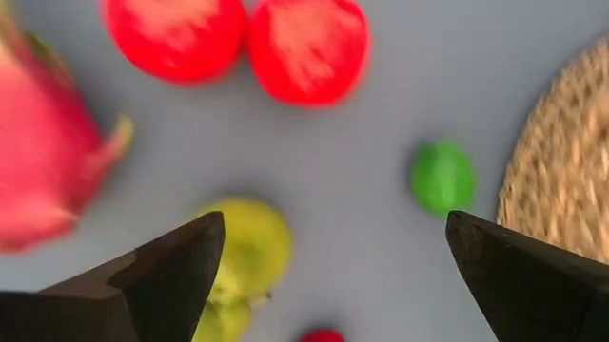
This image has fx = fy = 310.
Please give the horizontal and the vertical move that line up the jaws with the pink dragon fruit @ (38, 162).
151 mm left, then 6 mm up
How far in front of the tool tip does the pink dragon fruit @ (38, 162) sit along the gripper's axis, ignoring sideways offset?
55 mm
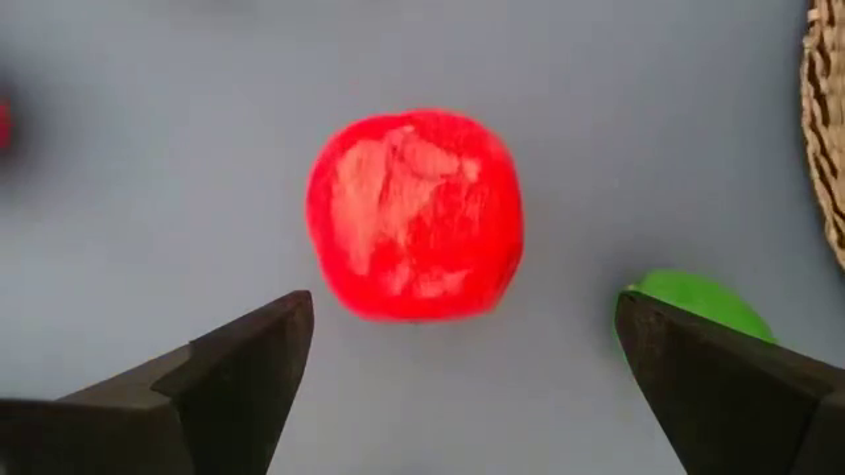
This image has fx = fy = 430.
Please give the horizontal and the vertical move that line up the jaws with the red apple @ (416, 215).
13 mm left, then 20 mm up
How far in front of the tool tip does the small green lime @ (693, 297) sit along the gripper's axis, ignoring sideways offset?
49 mm
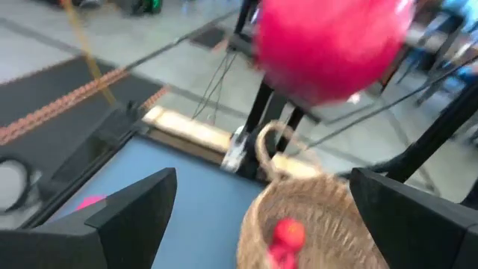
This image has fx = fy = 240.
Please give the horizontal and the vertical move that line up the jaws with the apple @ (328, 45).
30 mm right, then 57 mm up
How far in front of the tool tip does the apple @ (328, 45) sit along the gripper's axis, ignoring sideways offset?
21 mm
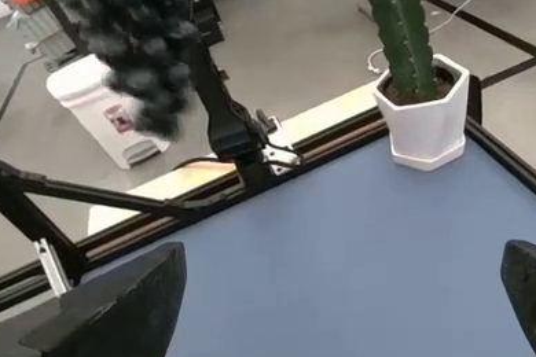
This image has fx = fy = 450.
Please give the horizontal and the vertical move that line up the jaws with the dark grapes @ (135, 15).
111 mm left, then 56 mm up
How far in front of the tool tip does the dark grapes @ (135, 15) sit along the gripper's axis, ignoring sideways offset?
192 mm
